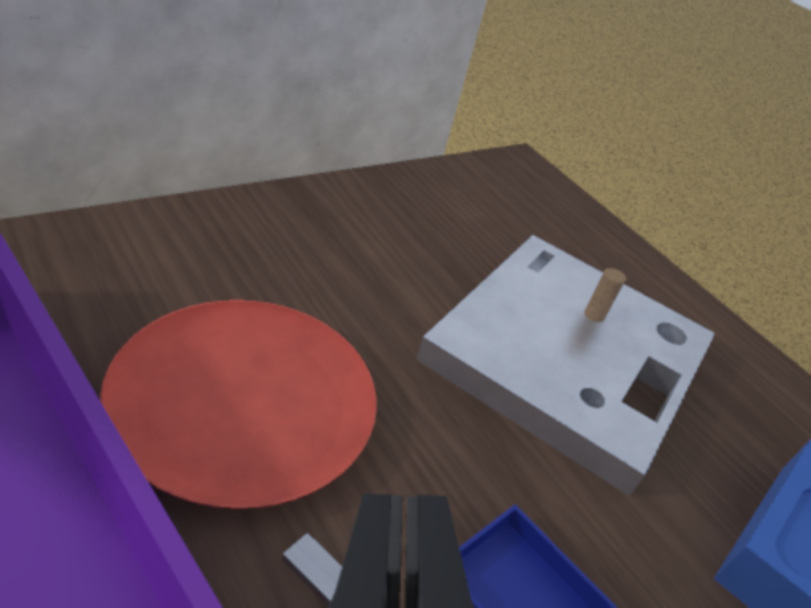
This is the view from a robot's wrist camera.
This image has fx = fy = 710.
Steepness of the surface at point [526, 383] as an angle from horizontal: 0°
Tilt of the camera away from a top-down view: 50°
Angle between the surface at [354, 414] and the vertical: 62°
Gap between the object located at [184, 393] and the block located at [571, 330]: 0.040 metres
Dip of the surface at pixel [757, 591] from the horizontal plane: 90°
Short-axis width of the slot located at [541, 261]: 0.009 metres
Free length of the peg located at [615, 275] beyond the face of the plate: 0.034 metres
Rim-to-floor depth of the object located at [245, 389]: 0.012 metres
